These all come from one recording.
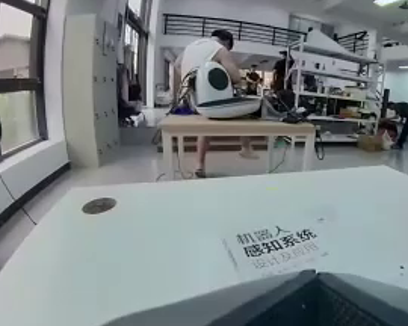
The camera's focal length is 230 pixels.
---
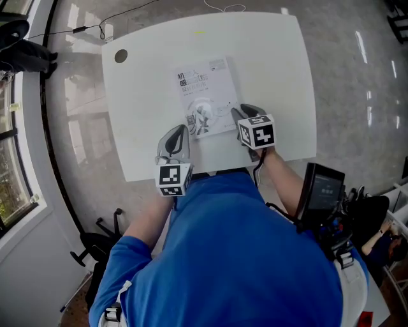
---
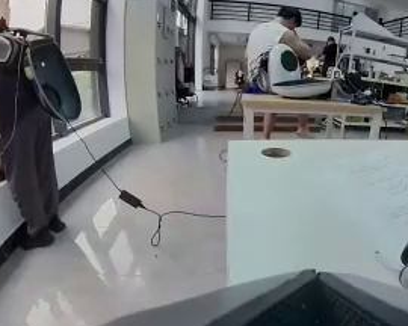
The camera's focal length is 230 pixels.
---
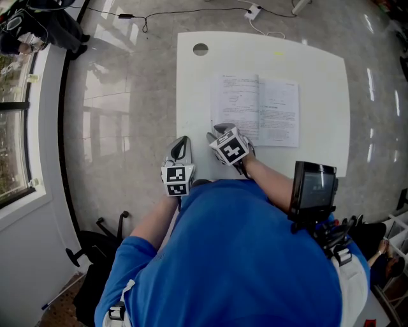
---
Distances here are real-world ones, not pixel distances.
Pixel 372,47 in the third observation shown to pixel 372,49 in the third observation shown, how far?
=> My estimate is 0.03 metres.
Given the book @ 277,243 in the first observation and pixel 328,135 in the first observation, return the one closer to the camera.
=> It's the book @ 277,243 in the first observation.
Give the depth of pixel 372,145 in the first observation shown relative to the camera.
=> Approximately 3.48 metres.
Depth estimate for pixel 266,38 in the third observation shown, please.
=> Depth: 1.78 metres.
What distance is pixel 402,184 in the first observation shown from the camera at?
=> I'd say 0.39 metres.
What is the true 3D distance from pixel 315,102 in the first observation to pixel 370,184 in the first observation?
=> Roughly 4.30 metres in a straight line.
